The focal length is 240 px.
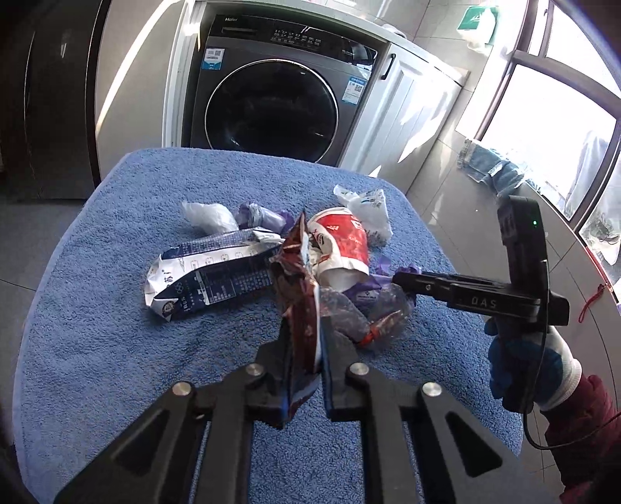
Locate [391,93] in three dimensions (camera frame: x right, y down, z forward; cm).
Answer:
(33.3, -66.2, 72.4)

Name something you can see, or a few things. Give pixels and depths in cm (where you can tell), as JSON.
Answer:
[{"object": "grey washing machine", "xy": [272, 105], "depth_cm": 68.6}, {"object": "dark red snack wrapper", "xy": [299, 295], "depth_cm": 9.7}, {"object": "blue towel-covered table", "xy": [97, 310]}]

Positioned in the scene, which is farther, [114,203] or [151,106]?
[151,106]

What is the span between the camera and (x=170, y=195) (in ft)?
0.913

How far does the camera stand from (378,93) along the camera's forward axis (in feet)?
2.375

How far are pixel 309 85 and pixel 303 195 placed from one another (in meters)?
0.568

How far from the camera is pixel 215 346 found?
173mm

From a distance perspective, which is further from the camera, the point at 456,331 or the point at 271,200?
the point at 271,200

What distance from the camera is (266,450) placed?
12.8 cm

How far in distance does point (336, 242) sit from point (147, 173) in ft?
1.039

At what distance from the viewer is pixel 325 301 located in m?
0.183

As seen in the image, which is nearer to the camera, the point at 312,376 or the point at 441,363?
the point at 312,376

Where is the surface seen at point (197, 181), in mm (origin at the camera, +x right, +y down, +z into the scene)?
(-163, -119, 314)

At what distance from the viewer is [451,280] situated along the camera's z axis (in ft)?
0.576

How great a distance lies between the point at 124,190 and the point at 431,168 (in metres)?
1.132

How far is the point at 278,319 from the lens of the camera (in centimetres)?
21.1

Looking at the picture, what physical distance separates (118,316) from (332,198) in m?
0.339

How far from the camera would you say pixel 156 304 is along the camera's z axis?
15.8cm
